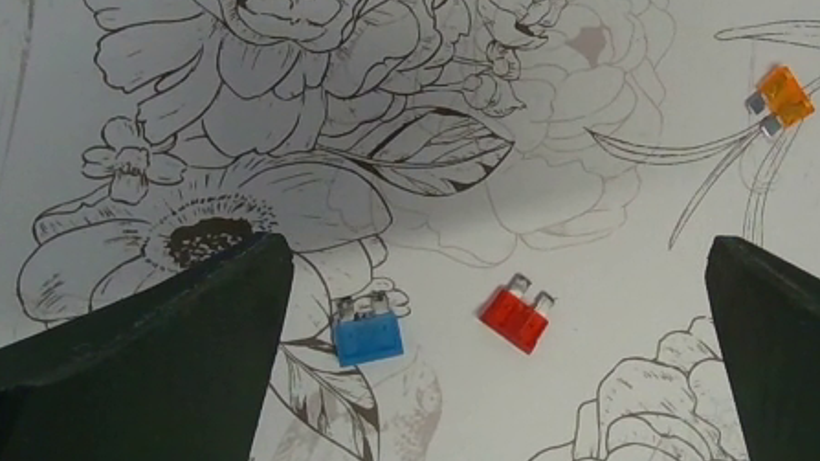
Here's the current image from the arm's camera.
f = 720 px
How much do the fingers need to go left or right to get in line with the small yellow fuse seen at column 780, row 94? Give it in centimetres. Format: JSON Count right as positive. Answer: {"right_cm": 10.1}
Is my end effector aligned on the red fuse seen at column 518, row 320 inside 4 centimeters? Format: JSON Answer: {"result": false}
how far ahead along the gripper direction is the red fuse seen at column 518, row 320
Give it in centimetres. Format: JSON Answer: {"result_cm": 2.3}
